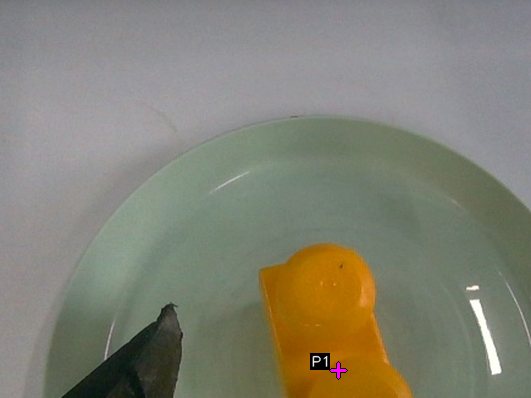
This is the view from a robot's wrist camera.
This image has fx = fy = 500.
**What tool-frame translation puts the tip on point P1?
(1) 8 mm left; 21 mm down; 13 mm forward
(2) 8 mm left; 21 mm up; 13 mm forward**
1

